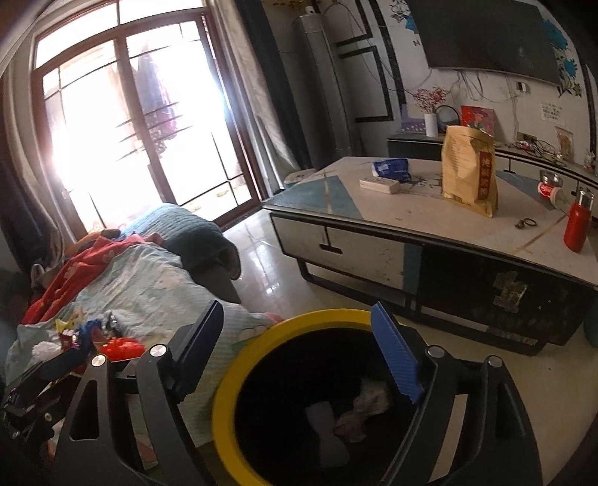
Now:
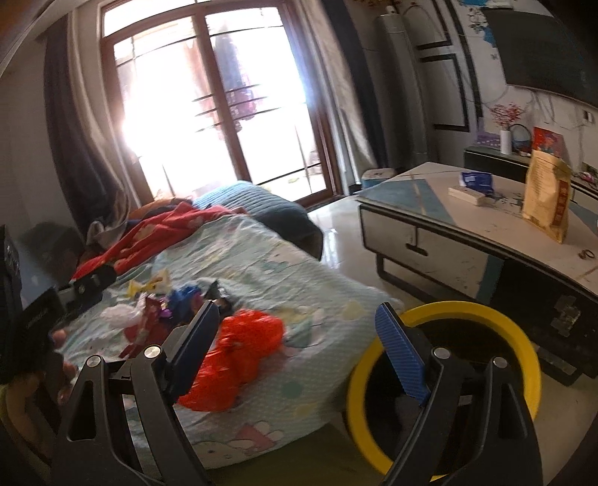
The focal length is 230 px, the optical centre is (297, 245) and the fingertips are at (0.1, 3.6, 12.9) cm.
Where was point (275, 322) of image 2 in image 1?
[133, 347]
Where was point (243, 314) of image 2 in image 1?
[112, 342]
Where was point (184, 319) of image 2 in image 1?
[87, 350]
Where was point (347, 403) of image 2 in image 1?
[212, 421]
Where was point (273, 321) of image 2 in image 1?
[131, 346]
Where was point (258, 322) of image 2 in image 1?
[120, 348]
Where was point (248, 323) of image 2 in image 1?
[114, 350]
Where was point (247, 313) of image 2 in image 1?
[116, 340]
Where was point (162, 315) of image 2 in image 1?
[72, 348]
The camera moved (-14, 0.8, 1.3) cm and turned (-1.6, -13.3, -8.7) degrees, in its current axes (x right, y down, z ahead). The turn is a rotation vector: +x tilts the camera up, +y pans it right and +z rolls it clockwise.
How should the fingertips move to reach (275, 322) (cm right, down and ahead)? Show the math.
Same point in image 1: (133, 347)
Lens distortion: too large to triangulate
Estimated depth ≈ 24.2 cm
Right of the camera ≈ -2.4 cm
Down from the camera ≈ 8.5 cm
Offset = (right, down, depth) - fingertips = (-2.4, 8.5, 24.2) - (0.1, 3.6, 12.9) = (-2.5, 4.9, 11.3) cm
Is that point where the fingertips would close? no
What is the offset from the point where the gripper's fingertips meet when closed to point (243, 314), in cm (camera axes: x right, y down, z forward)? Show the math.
Same point in image 1: (112, 342)
Lens distortion: too large to triangulate
Estimated depth ≈ 24.9 cm
Right of the camera ≈ -6.2 cm
Down from the camera ≈ 7.8 cm
Offset = (right, down, depth) - fingertips = (-6.2, 7.8, 24.9) - (0.1, 3.6, 12.9) = (-6.3, 4.2, 12.0) cm
Is that point where the fingertips would close? no
